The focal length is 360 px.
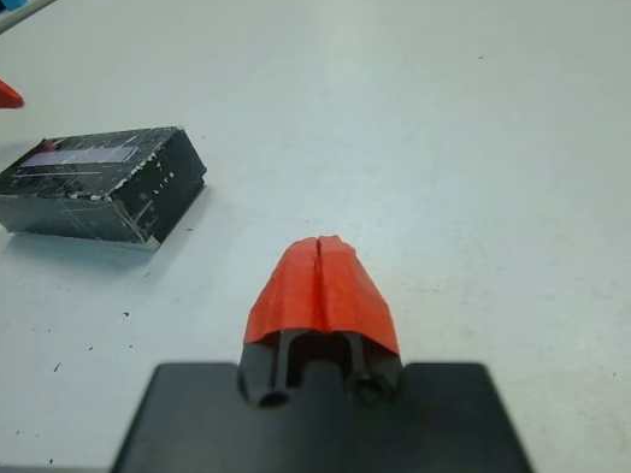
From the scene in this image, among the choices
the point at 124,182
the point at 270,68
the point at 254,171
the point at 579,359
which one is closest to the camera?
the point at 579,359

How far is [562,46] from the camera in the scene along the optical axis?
0.706 feet

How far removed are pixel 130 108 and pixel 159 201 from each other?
164 millimetres

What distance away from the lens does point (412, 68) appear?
9.27 inches

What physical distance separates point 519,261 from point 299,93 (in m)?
0.18

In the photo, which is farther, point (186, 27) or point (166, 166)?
point (186, 27)

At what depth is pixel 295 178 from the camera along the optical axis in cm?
18.3

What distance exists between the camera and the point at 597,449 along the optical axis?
0.08 m

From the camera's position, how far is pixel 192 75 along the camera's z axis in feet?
1.01

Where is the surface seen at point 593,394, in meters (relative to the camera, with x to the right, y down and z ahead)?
(0.072, 0.041, 0.088)

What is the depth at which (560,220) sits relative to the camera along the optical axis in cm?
13.1

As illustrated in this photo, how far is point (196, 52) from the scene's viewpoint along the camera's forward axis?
0.34 m

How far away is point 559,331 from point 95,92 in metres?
0.38

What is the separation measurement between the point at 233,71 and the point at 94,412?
25.7cm

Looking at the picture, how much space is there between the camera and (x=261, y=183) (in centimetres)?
18.7

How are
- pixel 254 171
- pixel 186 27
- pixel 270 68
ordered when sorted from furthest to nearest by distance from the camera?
pixel 186 27, pixel 270 68, pixel 254 171

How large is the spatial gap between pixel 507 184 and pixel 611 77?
0.318ft

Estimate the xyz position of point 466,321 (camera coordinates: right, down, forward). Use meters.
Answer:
(0.047, 0.027, 0.110)

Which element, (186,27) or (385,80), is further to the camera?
(186,27)

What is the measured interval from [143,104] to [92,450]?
0.843ft

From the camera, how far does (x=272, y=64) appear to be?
285mm

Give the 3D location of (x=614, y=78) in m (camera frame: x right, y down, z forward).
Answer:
(0.148, -0.078, 0.184)

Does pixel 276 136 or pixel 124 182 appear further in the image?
pixel 276 136
